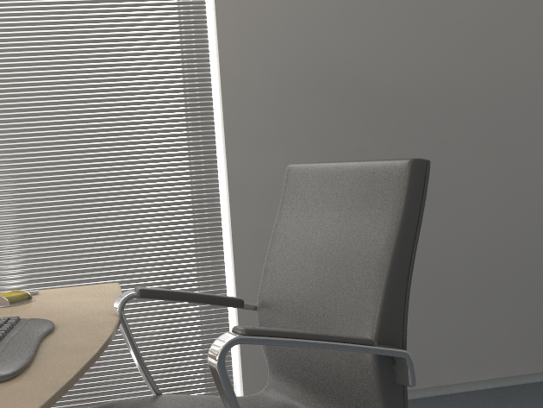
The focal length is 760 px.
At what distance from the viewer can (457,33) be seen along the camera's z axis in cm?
334

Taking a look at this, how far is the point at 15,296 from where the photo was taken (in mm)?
1967

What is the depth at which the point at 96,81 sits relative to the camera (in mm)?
3013

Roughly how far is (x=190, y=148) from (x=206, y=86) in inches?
10.5

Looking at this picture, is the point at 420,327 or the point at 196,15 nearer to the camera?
the point at 196,15

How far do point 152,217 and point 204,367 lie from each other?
655 millimetres

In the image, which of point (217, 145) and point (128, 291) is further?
point (217, 145)

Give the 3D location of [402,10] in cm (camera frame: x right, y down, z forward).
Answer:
(56, -82, 327)

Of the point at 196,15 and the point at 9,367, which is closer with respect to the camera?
the point at 9,367

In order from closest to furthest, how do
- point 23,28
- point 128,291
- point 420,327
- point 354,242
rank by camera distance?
1. point 354,242
2. point 128,291
3. point 23,28
4. point 420,327

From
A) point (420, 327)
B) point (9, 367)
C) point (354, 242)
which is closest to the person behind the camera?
point (9, 367)

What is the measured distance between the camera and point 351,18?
321 centimetres

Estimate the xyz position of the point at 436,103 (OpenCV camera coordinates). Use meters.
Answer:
(0.70, -0.43, 3.33)

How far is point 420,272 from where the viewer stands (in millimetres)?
3341

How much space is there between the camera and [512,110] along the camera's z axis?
11.2 ft

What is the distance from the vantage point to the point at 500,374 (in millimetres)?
3461

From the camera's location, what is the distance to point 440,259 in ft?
11.0

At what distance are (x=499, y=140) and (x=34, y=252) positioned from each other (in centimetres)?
203

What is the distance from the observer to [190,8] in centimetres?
310

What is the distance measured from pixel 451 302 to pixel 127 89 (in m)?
1.65

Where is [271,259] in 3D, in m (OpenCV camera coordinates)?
(0.00, 0.13, 1.87)

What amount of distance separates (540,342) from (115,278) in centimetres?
188

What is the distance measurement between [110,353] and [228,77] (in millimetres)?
1215
